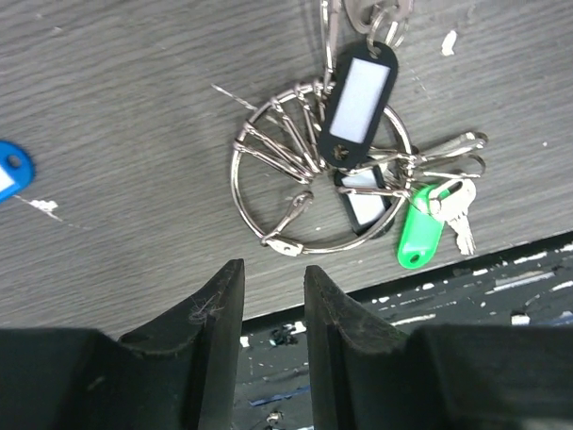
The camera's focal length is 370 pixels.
For a robot that picked up the blue key at pixel (x=5, y=167), which way would it carry it to reach the white label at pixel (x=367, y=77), left or right in the frame?
right

If the blue key at pixel (x=5, y=167) stays put, which way does the green key at pixel (x=421, y=233) go to reach it, right or left?
left

In screen terms, is the white label up or down from the green key at pixel (x=421, y=233)?
up

In this photo, which way must the blue key at pixel (x=5, y=167) travel vertically to reach the white label: up or down?
up

